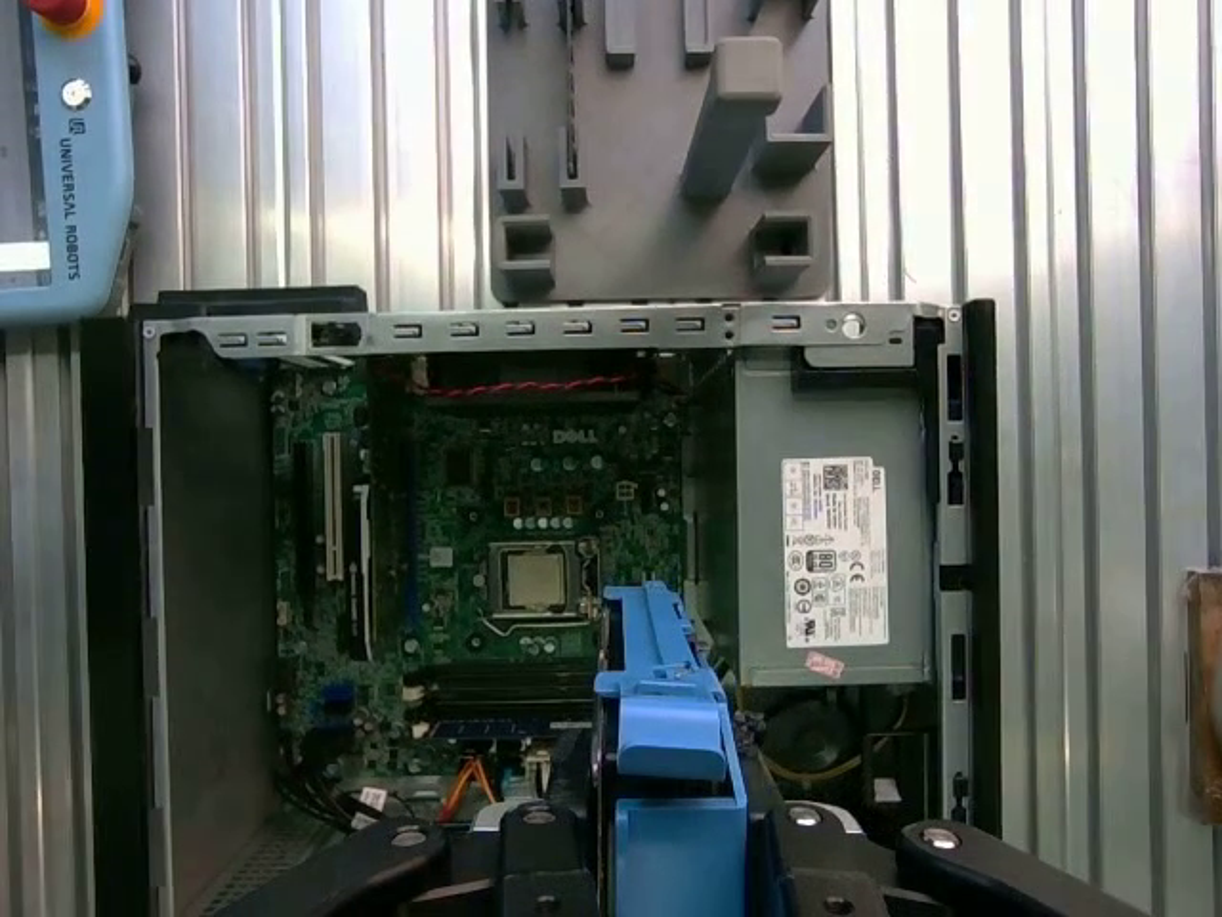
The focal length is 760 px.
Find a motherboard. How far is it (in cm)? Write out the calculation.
Pixel: (455, 524)
Edges: (277, 571), (682, 566)
Size in pixels = √((682 - 277)² + (571 - 566)²) = 405 px
Actual size ≈ 24.1 cm
Distance from the camera = focal length · actual size / size in pixels = 760 · 24.1 / 405 = 45.2 cm
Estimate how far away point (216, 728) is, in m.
0.357
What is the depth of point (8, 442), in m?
0.462
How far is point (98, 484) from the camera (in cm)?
29.1
